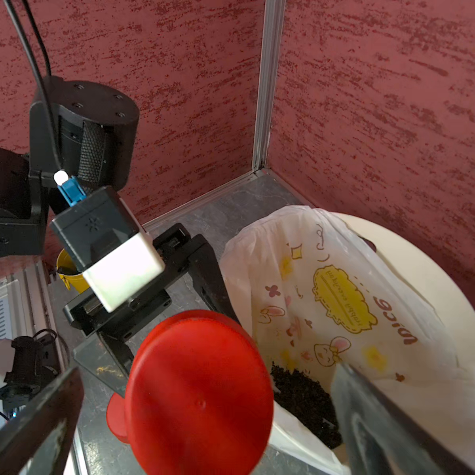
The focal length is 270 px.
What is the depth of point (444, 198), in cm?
48.1
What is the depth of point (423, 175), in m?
0.496
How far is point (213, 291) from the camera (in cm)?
18.9
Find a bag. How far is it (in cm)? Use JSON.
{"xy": [324, 307], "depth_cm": 40.3}
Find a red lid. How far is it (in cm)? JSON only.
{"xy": [200, 388], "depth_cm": 11.3}
